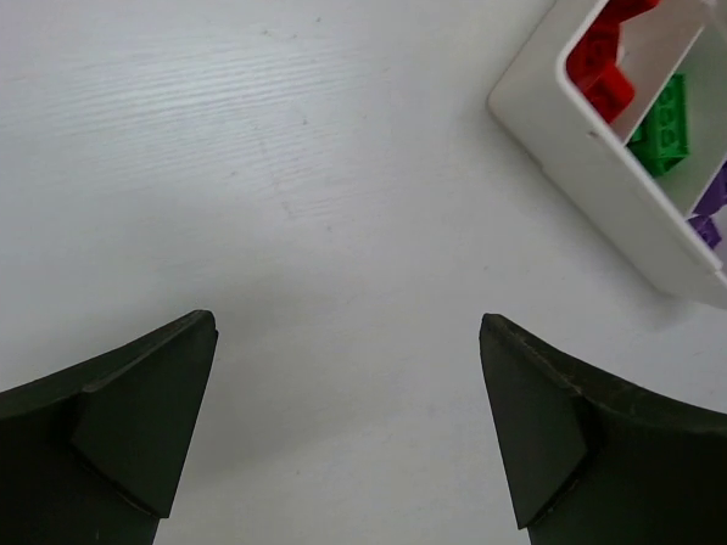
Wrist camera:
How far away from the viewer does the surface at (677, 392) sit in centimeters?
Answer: 48.0 cm.
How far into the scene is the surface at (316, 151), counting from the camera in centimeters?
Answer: 32.5 cm.
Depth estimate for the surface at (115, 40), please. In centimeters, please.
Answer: 27.7 cm.
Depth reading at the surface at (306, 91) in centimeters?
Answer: 31.8 cm.
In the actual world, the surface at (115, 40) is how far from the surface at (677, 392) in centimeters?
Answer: 56.8 cm.
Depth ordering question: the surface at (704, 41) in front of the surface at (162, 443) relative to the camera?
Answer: No.
